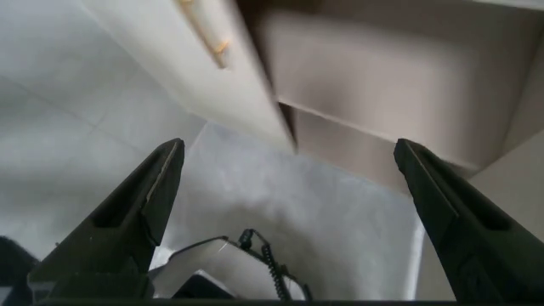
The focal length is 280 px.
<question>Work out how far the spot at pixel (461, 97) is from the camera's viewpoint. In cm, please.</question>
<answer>45.7</answer>
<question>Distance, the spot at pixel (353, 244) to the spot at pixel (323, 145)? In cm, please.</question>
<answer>27.7</answer>
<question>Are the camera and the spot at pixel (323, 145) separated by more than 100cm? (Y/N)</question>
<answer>N</answer>
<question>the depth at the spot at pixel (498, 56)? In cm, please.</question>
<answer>46.4</answer>
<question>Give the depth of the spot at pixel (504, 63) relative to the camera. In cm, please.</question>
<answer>46.1</answer>
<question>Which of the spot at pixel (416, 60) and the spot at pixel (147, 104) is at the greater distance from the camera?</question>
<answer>spot at pixel (147, 104)</answer>
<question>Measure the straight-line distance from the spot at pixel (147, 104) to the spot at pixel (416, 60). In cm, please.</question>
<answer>66.1</answer>
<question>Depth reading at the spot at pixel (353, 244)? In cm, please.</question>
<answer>74.7</answer>
